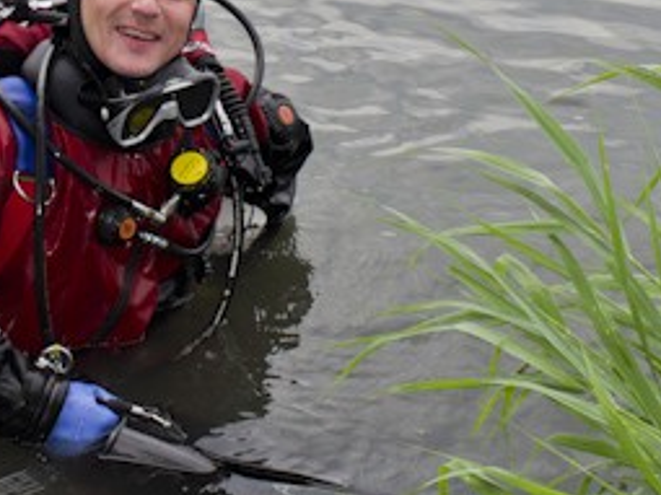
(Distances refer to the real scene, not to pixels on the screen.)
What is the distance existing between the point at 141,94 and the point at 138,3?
21 cm

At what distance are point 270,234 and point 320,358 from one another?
65 cm

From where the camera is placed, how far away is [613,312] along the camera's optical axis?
3460 mm

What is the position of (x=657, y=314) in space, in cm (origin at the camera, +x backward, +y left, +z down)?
(-323, -55, 11)

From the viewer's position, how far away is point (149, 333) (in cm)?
490

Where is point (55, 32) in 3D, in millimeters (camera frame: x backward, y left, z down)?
(-4413, 667, -523)

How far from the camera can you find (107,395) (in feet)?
13.4

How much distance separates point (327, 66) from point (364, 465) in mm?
2380

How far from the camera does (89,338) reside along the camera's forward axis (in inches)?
180

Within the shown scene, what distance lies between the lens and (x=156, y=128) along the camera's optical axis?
432 cm

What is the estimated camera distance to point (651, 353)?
3243 millimetres

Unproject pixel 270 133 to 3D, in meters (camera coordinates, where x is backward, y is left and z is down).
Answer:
(-5.03, 0.16, -0.31)

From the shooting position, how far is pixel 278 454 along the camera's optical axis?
4367mm

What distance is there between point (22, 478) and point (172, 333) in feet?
2.74

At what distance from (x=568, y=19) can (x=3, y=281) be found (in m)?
2.99

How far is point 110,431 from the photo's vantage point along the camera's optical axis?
4.05 meters

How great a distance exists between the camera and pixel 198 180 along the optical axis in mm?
4393
